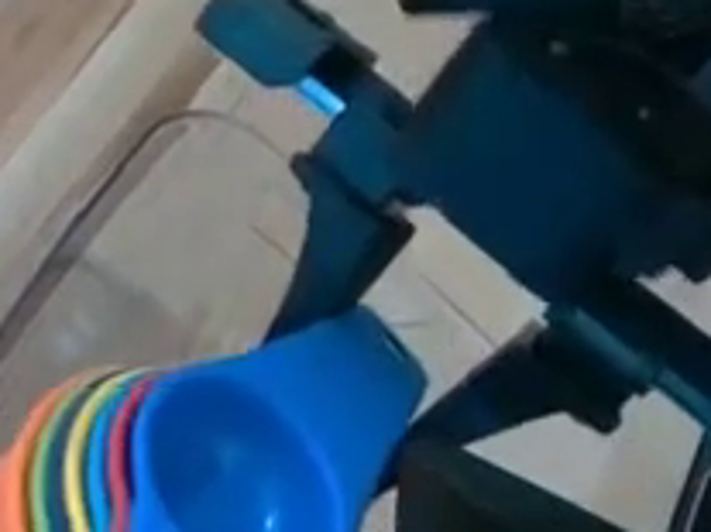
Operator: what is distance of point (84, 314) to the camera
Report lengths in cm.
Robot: approximately 41.5 cm
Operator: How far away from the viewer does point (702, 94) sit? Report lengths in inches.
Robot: approximately 10.0 in
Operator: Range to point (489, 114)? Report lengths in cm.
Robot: approximately 24.9 cm
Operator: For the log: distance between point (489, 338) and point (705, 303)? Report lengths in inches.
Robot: approximately 6.3 in
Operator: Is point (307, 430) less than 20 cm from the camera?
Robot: no
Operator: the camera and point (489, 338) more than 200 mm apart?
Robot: yes
